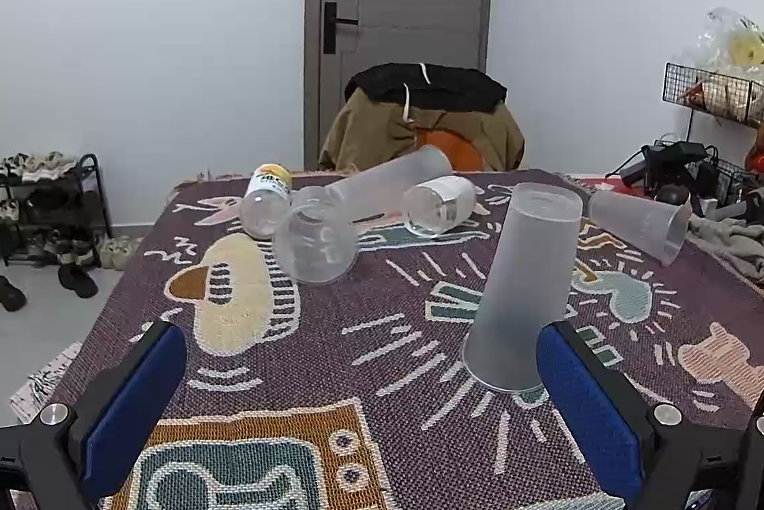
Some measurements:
Making a collage where they overlap and the real depth order is kept, which of the labelled bottle at pixel column 432, row 205 or the frosted translucent cup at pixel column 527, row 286 goes behind?
the labelled bottle
If the image centre were the origin and the x-axis pointed left, would the frosted translucent cup's x value be positive or negative?
negative
After mirroring the image left-to-right, which would appear higher, the labelled bottle at pixel column 432, row 205 or the frosted translucent cup?
the labelled bottle
